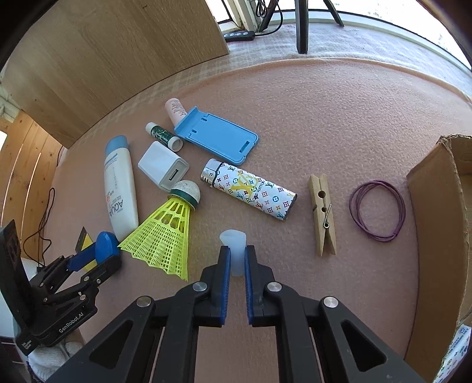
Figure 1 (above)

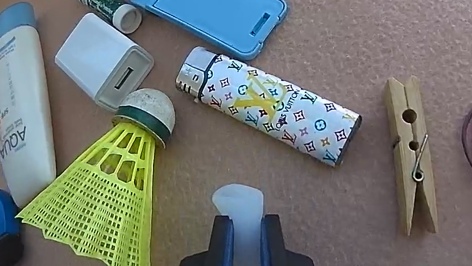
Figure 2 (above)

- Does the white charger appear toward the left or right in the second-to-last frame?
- Left.
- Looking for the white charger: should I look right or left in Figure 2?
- Left.
